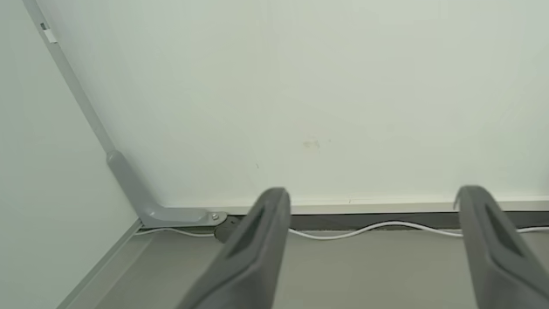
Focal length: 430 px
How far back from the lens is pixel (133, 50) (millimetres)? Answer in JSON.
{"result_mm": 768}
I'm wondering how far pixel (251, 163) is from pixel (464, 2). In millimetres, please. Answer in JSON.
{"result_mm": 458}
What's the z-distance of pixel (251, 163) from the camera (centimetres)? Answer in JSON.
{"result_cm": 81.8}
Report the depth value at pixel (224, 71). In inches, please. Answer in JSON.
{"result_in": 28.7}
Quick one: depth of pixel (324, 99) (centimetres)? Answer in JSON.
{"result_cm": 69.2}
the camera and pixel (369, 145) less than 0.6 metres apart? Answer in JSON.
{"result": false}
